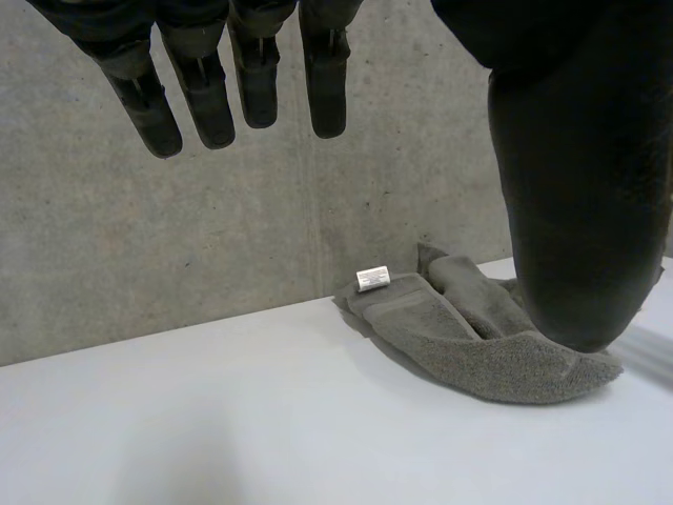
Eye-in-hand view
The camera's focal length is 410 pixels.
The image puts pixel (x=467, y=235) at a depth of 31.8 in.
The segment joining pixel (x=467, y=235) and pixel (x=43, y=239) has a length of 27.6 in.
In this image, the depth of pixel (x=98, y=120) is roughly 21.4 in.
